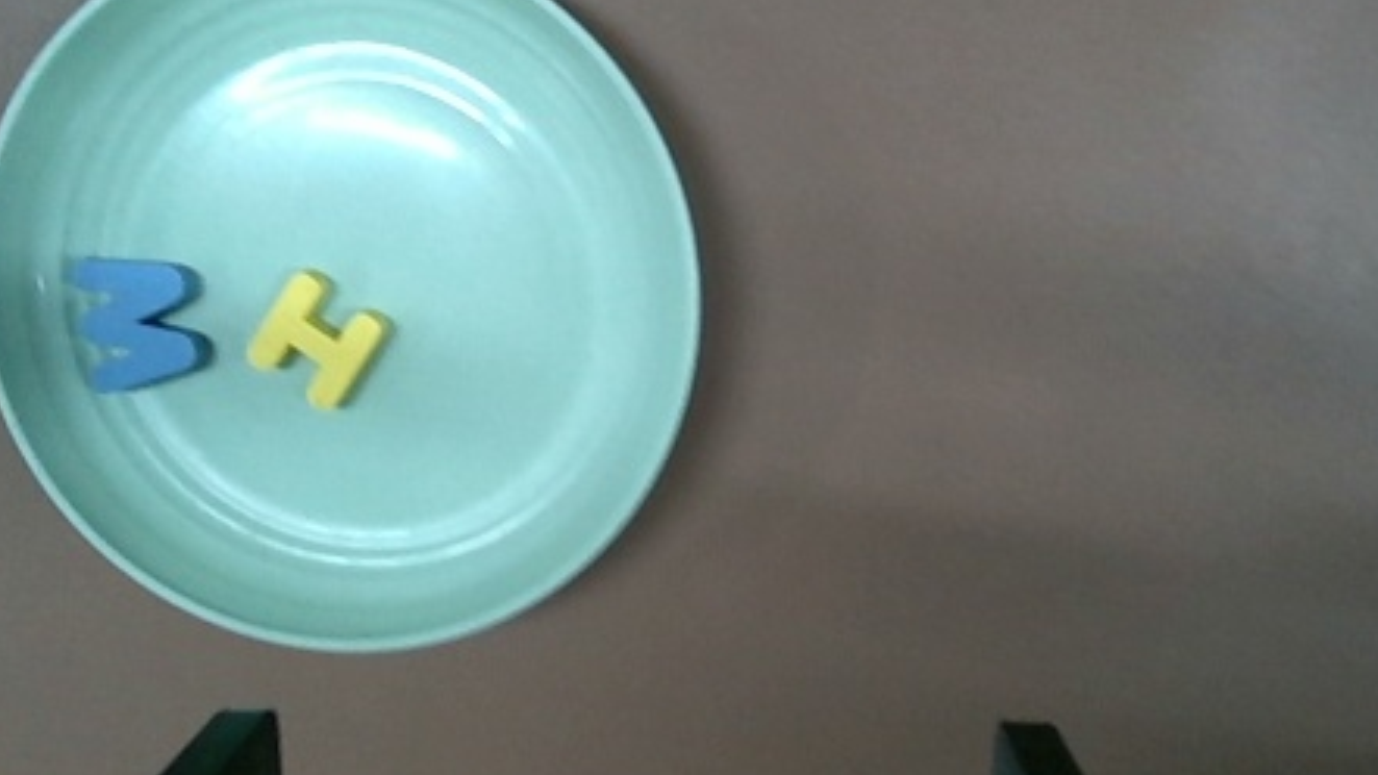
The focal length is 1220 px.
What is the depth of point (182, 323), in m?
0.350
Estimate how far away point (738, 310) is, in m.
0.348
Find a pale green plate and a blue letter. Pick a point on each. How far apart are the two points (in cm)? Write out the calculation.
Pale green plate: pixel (614, 89), depth ≈ 31.4 cm
Blue letter: pixel (135, 320), depth ≈ 34.3 cm
Gap across the image ≈ 15.1 cm
Depth gap = 34.3 - 31.4 = 2.9 cm
Distance = √(gap across the image² + depth gap²) = √(15.1² + 2.9²) = 15.4 cm
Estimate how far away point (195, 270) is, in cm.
34.7
